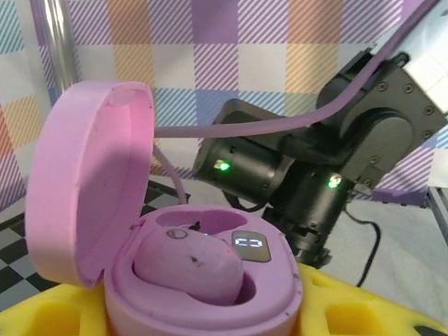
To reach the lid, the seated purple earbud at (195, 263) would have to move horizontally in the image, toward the left.
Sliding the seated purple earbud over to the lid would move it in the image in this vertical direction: up.
